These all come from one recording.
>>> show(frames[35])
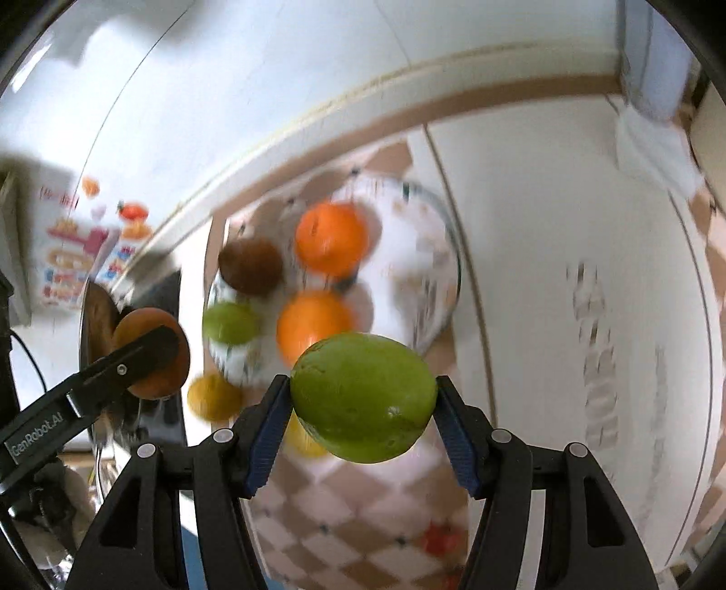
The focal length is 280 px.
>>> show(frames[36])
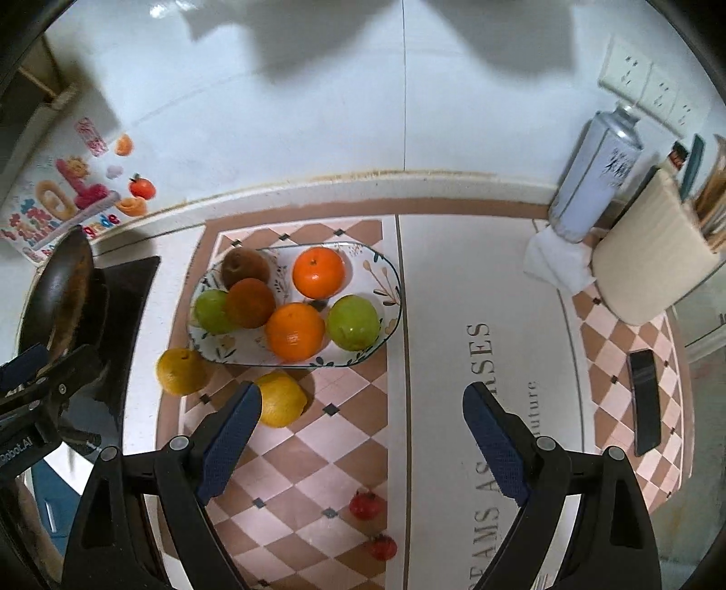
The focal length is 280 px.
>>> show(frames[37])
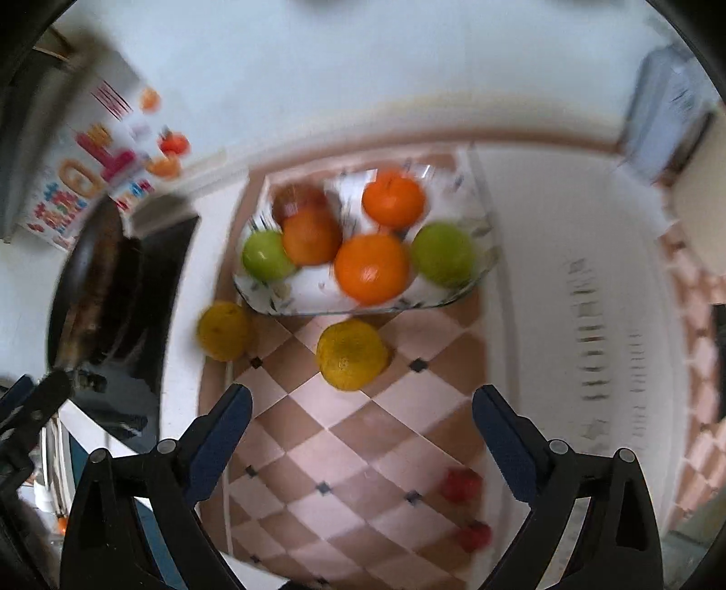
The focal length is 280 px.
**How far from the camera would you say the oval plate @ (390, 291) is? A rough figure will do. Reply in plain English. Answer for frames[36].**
Roughly 0.32 meters.

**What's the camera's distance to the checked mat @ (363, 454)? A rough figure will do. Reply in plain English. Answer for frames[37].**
0.22 meters from the camera.

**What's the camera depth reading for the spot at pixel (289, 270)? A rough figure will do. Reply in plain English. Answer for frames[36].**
Around 0.36 meters.

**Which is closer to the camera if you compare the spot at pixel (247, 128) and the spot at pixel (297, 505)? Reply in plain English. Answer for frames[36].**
That would be the spot at pixel (297, 505).

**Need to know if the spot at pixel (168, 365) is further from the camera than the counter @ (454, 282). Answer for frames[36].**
no

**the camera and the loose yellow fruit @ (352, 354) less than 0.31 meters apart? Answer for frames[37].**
yes

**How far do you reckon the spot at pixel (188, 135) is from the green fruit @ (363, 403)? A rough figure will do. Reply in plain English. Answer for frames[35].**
roughly 0.34 meters

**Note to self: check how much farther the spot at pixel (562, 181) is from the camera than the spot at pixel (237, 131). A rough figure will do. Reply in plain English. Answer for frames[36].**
By about 0.05 meters.

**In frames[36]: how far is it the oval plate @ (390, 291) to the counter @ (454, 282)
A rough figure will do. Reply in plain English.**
Around 0.09 meters, point to point.

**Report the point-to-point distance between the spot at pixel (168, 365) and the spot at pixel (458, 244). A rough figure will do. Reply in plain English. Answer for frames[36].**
Straight line: 0.40 meters.

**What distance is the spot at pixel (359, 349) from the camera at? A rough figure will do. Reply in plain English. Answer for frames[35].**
Depth: 0.10 meters.

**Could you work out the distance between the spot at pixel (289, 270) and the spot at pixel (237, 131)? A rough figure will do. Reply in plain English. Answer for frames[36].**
~0.21 meters

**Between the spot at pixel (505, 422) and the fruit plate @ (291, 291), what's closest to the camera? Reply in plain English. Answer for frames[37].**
The spot at pixel (505, 422) sits closer.

